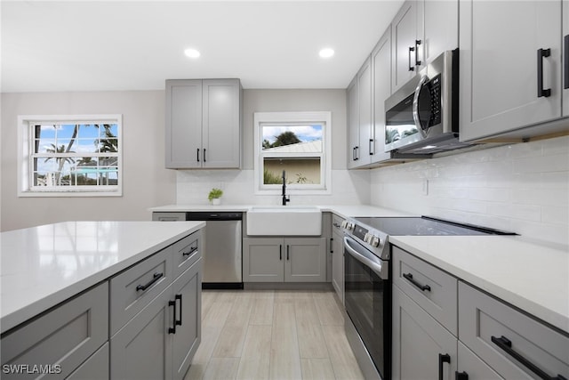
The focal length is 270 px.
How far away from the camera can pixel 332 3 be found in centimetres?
197

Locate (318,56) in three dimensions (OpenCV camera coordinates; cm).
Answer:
(35, -137, 274)

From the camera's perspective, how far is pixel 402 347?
3.96 feet

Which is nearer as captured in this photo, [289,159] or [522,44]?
[522,44]

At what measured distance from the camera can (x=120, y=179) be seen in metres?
3.71

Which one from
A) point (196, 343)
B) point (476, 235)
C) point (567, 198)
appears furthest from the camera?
point (196, 343)

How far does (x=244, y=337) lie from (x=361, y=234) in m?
1.25

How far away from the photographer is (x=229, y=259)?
303 cm

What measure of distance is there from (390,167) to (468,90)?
1828 millimetres

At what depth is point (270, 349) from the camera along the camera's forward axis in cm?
195

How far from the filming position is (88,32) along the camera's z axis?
2.33 metres

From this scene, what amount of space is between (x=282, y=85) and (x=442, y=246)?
2983 millimetres

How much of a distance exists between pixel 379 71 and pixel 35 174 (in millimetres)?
4727

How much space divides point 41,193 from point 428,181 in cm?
482

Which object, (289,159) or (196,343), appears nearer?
(196,343)

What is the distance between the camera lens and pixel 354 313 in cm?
186

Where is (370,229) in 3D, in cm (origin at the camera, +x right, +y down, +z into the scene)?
(52, 24, 162)

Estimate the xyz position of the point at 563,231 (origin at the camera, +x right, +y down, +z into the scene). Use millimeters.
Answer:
(1174, 176, 1129)

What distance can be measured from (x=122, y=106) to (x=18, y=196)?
1.92 metres

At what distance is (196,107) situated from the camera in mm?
3275

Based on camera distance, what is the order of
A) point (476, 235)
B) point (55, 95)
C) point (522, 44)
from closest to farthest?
point (522, 44) < point (476, 235) < point (55, 95)

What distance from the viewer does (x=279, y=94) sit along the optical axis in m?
3.64

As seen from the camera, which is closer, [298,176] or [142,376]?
[142,376]
